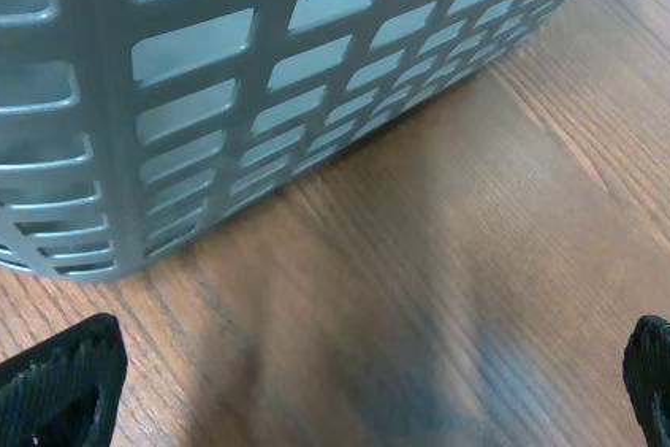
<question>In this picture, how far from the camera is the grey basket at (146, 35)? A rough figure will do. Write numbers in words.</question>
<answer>Eight centimetres.</answer>
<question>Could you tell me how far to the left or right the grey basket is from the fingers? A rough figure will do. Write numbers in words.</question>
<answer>Four centimetres to the left.</answer>
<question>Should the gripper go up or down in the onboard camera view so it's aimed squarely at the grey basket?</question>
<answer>Up.</answer>
